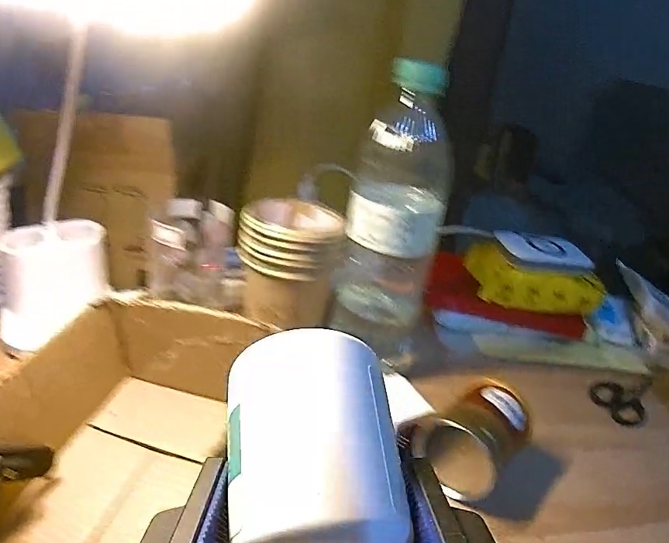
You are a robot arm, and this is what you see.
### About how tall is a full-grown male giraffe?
A full-grown male giraffe is about 5 to 5.5 metres tall.

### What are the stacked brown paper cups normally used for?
Holding drinks

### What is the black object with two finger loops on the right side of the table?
Scissors

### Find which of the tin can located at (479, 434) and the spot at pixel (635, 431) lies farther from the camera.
The spot at pixel (635, 431)

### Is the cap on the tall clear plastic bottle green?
Yes, the tall clear bottle has a green cap.

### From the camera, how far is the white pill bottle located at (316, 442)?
About 0.092 m

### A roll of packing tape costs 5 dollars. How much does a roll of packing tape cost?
5 dollars

